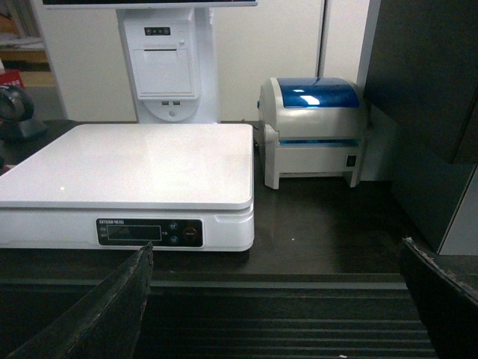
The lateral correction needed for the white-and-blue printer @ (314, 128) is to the right.
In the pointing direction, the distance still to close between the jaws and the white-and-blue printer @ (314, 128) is forty centimetres.
